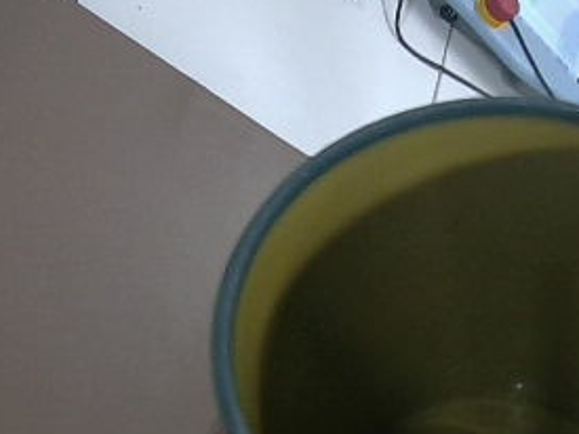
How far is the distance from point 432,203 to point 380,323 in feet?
0.086

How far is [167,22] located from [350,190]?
54.5 cm

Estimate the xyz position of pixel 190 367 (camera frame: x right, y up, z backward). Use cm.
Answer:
(-4.4, -6.9, -45.7)

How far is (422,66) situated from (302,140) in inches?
6.25

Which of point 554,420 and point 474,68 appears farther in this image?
point 474,68

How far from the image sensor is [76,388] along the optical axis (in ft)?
1.394

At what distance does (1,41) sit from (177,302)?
0.140 m

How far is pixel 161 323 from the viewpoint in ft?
1.502

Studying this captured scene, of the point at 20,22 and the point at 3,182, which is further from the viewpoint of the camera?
the point at 20,22

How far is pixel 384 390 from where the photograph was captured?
17.7 cm

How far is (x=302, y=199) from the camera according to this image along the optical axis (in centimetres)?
13.2

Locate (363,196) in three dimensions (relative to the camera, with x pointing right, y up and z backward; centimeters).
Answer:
(1.1, 0.3, -14.2)

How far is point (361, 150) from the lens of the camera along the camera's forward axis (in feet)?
0.443

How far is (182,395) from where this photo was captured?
450 mm

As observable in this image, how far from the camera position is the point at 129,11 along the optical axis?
65.0 centimetres

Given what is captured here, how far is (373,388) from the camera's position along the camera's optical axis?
175mm
